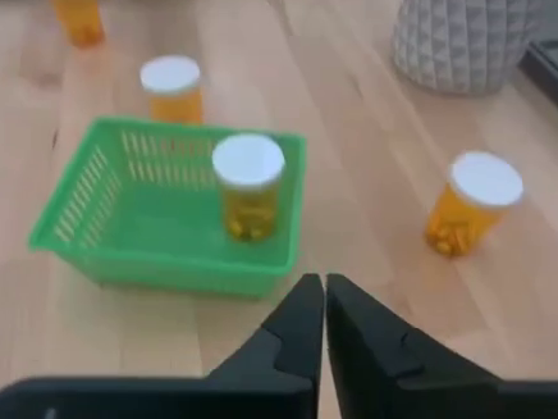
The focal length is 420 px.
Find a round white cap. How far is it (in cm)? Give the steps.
Location: (169, 72)
Edges: (140, 74), (200, 74)
Apparent span = 200 - 140 = 60 px
Physical span ≈ 4.5 cm
Depth = focal length * physical span / apparent span = 420 * 4.5 / 60 = 31.5 cm
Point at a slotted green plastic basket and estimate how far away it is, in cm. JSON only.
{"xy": [129, 223], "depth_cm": 30.8}
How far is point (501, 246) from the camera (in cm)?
31.1
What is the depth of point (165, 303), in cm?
27.3
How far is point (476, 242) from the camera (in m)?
0.293
